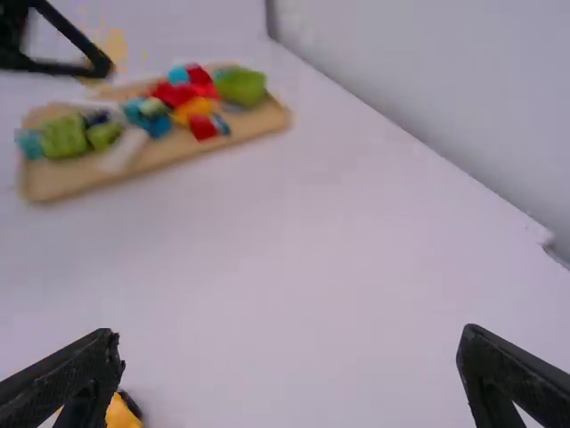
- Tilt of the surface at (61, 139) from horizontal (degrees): 17°
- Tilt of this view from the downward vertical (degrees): 45°
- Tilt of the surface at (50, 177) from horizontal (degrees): 0°
